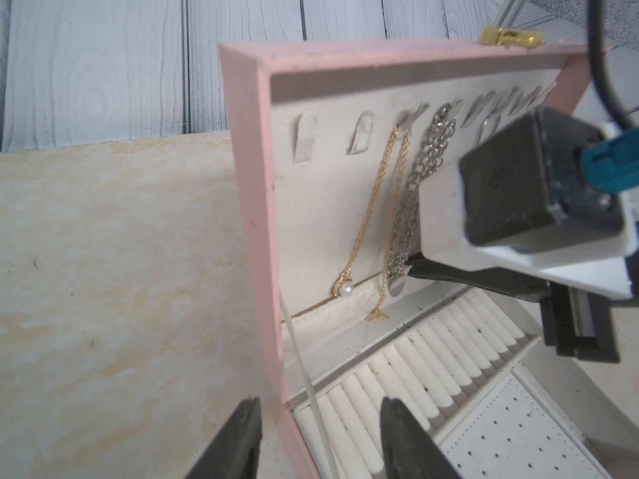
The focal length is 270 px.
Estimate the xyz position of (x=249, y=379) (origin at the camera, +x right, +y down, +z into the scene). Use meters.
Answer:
(-0.062, 0.117, 0.231)

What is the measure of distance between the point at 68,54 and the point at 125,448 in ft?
1.264

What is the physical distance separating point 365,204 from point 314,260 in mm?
37

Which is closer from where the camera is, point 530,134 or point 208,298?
point 530,134

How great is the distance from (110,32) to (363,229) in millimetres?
384

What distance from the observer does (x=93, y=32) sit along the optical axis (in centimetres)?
30.8

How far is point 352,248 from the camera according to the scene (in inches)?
5.98

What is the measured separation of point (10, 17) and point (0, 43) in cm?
2.6

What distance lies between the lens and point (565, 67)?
6.87 inches

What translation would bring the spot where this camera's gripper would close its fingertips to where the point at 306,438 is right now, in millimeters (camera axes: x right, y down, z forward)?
(-6, 56, 61)

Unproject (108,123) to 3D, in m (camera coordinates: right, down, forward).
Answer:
(-0.281, -0.144, 0.357)

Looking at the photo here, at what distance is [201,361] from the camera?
23.1 centimetres

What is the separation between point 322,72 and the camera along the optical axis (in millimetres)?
84

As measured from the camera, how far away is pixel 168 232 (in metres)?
0.300

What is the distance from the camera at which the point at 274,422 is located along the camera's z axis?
0.217 meters

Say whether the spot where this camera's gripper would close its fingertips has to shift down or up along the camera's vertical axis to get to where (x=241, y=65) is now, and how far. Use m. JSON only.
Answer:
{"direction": "up", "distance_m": 0.094}

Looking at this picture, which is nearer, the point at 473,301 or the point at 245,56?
the point at 245,56

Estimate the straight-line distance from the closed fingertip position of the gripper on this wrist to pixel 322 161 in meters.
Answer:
0.085

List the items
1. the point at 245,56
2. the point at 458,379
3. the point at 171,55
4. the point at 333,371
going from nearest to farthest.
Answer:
the point at 245,56
the point at 333,371
the point at 458,379
the point at 171,55

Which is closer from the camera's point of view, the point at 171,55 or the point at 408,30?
the point at 171,55

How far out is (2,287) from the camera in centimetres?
22.9

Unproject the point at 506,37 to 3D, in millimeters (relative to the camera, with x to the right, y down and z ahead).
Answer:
(74, -75, 112)

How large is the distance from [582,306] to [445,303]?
11.9cm

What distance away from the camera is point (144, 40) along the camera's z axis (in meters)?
0.335

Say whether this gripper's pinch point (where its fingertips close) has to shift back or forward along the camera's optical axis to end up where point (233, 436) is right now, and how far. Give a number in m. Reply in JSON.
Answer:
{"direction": "back", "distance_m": 0.023}

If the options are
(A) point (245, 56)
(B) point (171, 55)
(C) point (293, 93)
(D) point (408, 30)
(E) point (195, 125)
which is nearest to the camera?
(A) point (245, 56)

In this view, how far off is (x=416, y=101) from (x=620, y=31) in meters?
0.689
